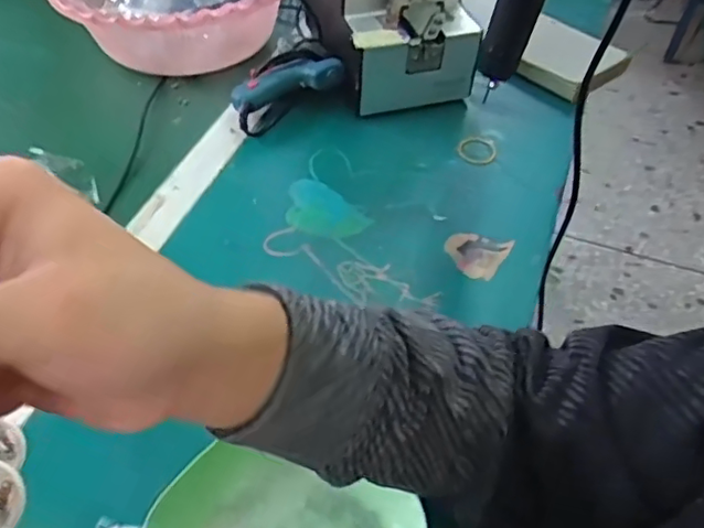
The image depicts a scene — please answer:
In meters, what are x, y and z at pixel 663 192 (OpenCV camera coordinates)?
(0.863, -0.198, 1.828)

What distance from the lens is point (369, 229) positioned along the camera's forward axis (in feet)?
1.840

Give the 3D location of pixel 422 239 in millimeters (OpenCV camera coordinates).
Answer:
(60, -20, 563)

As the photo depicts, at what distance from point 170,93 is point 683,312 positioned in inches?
50.81

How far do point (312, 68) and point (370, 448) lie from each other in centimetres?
44.9

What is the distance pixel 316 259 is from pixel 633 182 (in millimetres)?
1560

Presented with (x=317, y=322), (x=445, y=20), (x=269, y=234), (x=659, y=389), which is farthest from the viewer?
(x=445, y=20)

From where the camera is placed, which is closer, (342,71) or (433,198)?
(433,198)

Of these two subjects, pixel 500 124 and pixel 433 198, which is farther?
pixel 500 124

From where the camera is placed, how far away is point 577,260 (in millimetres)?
1611

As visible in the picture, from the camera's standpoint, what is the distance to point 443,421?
0.312 metres

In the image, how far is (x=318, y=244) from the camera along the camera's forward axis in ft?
1.824

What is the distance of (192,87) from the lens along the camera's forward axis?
71.1 cm

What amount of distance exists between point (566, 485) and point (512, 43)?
35.8 centimetres

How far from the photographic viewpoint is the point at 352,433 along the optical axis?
0.285 meters

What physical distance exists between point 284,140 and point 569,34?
0.375 m

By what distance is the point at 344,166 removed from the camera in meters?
0.614

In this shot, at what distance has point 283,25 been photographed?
0.825 meters

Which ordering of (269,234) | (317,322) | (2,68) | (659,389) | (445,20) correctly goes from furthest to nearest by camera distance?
1. (2,68)
2. (445,20)
3. (269,234)
4. (659,389)
5. (317,322)

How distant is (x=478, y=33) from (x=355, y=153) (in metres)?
0.167

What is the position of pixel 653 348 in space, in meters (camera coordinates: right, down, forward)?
(0.148, 0.042, 0.319)

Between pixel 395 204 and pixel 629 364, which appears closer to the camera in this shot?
pixel 629 364

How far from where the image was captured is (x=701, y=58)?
7.568ft
